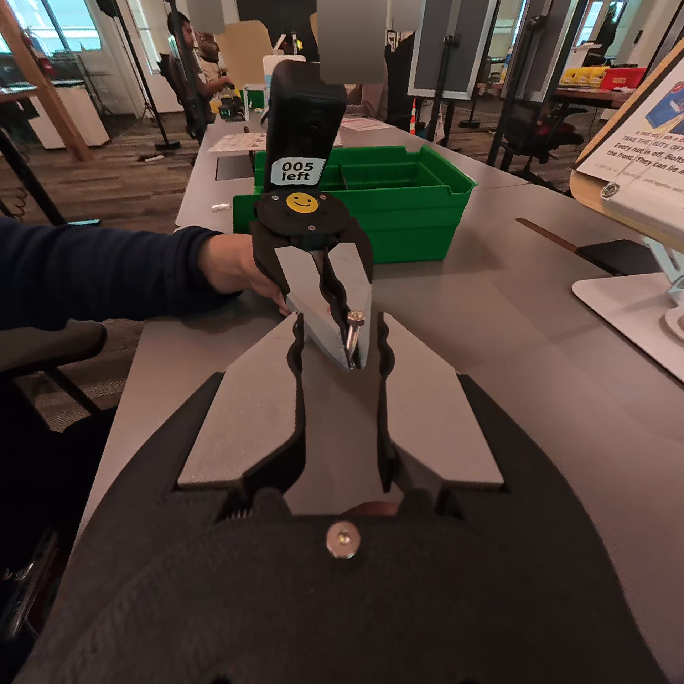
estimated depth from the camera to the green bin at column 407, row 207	341 mm
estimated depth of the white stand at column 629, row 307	325 mm
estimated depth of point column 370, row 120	1293 mm
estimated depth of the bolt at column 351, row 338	176 mm
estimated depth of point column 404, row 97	1878 mm
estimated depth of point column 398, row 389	88 mm
